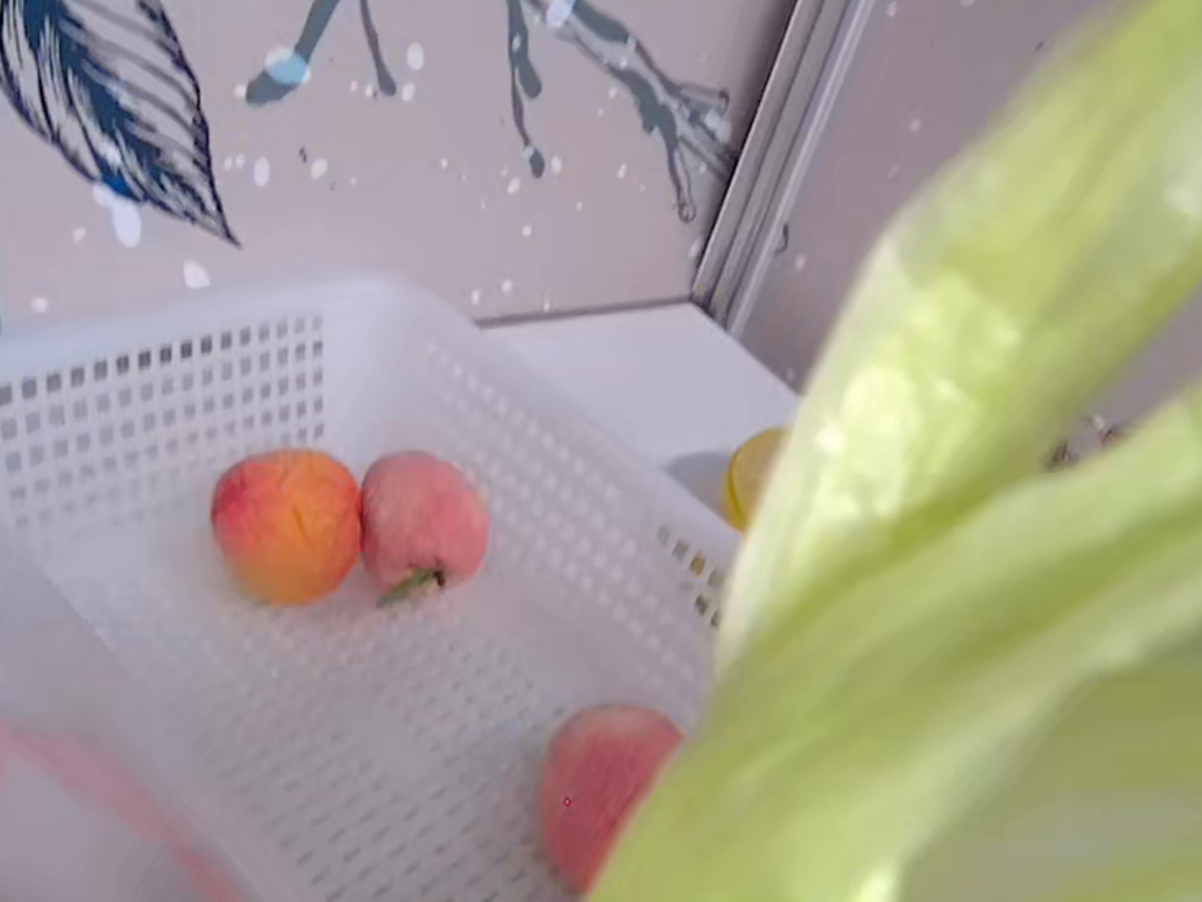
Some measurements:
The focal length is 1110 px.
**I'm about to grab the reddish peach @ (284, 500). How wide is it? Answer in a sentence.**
The width across the reddish peach @ (284, 500) works out to 6.2 centimeters.

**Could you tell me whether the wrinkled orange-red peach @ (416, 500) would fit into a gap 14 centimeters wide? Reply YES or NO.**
YES.

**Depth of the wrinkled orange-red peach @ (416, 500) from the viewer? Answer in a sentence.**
Relative to the camera, the wrinkled orange-red peach @ (416, 500) sits at a depth of 50.8 centimeters.

